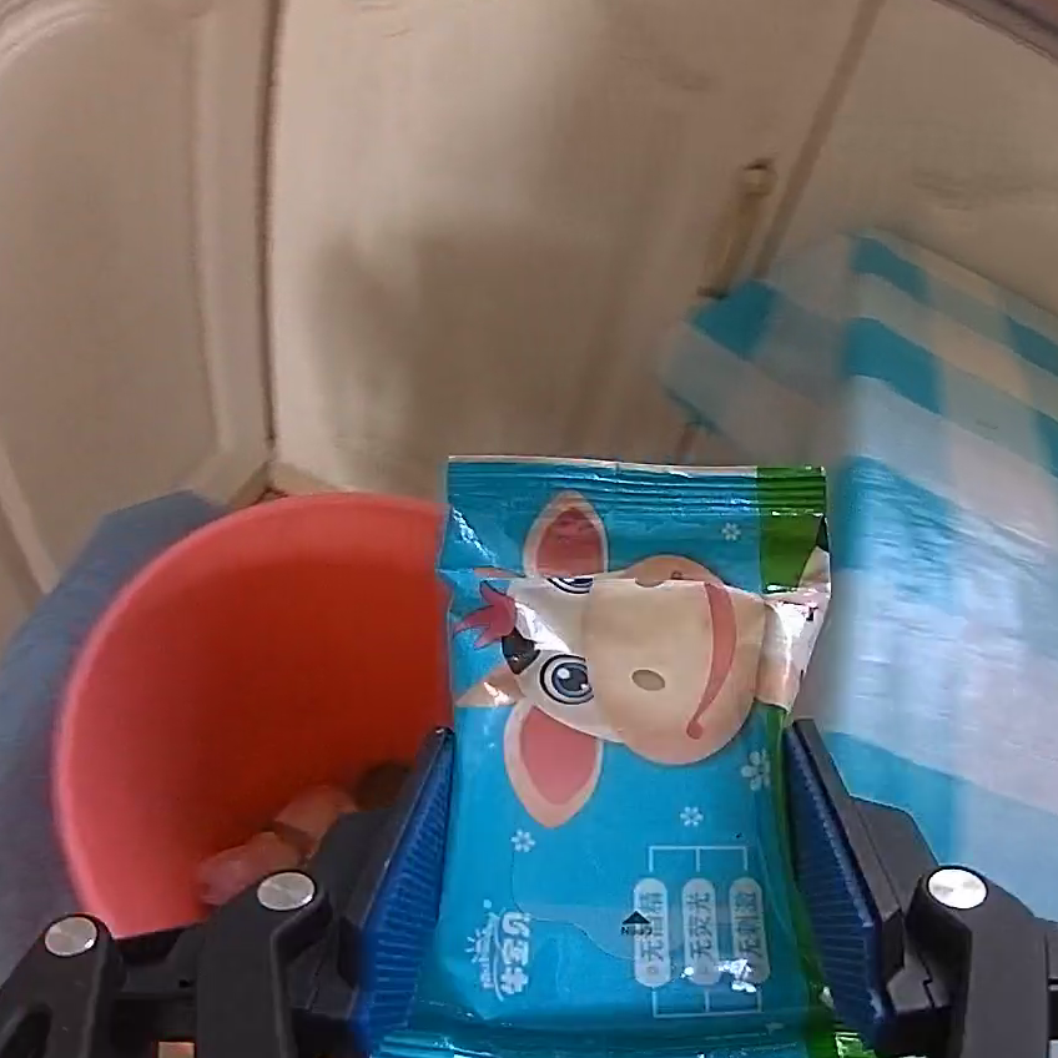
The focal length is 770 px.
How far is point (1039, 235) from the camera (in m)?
0.422
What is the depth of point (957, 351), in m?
0.348
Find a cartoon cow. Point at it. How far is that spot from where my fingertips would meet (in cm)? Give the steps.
Where the fingertips would meet: pixel (620, 750), depth ~ 13.1 cm
Cartoon cow: pixel (644, 655), depth ~ 12.9 cm
Forward = object depth - fingertip depth = 12.9 - 13.1 = -0.2 cm
Right of the fingertips ~ 0.4 cm
Down from the fingertips ~ -1.7 cm
Total distance = sqrt(forward**2 + right**2 + down**2) = sqrt((-0.2)**2 + 0.4**2 + (-1.7)**2) = 1.8 cm
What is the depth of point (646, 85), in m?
0.435
